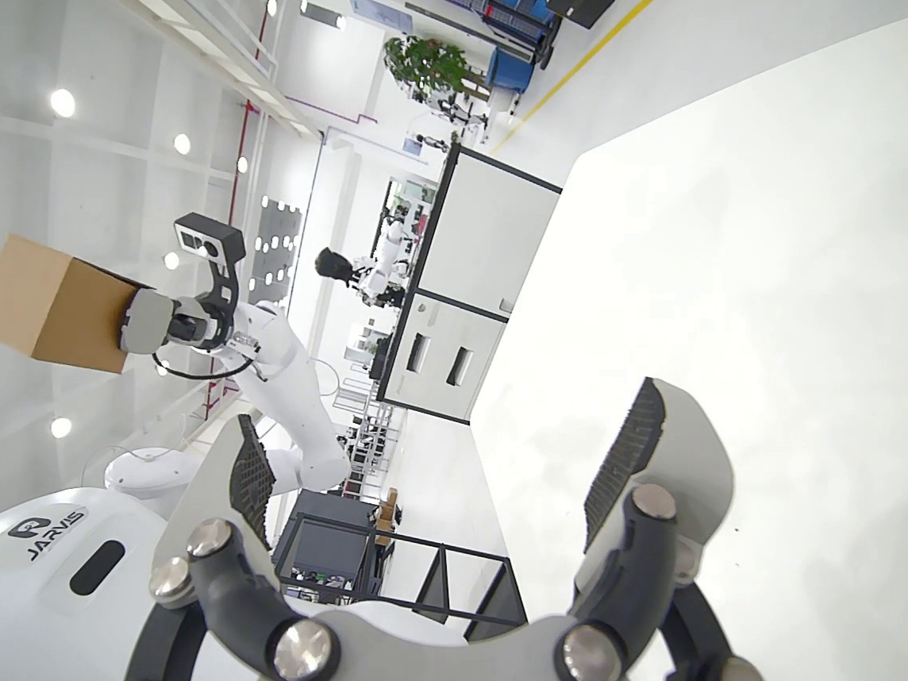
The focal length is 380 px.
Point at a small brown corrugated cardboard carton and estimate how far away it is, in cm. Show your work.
Position in the image: (49, 304)
Opposite edges: (40, 360), (79, 259)
Size in the image = √((79 - 40)² + (360 - 259)²) = 108 px
Physical size ≈ 8.2 cm
Distance = focal length · physical size / size in the image = 380 · 8.2 / 108 = 28.9 cm
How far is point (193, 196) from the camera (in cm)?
511.9
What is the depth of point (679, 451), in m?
0.080
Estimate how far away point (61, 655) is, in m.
0.303
